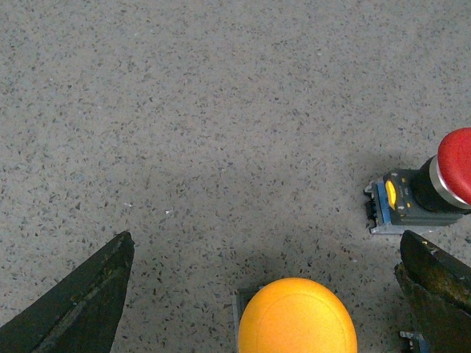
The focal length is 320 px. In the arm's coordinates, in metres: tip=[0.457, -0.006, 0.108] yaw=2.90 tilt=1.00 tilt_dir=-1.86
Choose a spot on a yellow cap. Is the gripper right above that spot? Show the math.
Yellow cap: pixel (297, 321)
Going straight down, the gripper lands at: (233, 277)
Gap right in the image ~ 0.011 m
Gap up in the image ~ -0.024 m
Image right, in the arm's axes = (cos(yaw), sin(yaw)) = (cos(2.90), sin(2.90)) = (-0.971, 0.239)
Image up, in the arm's axes = (-sin(yaw), cos(yaw)) = (-0.239, -0.971)
Move = gap right * image right + gap up * image up = 0.011 * (-0.971, 0.239) + (-0.024) * (-0.239, -0.971) = (-0.005, 0.026) m
Goal = tip + move = (0.457, -0.006) + (-0.005, 0.026) = (0.452, 0.020) m
Length of the move = sqrt((-0.005)**2 + 0.026**2) = 0.026 m
Lined up (within 0.02 m)? 0.026 >= 0.02, so no
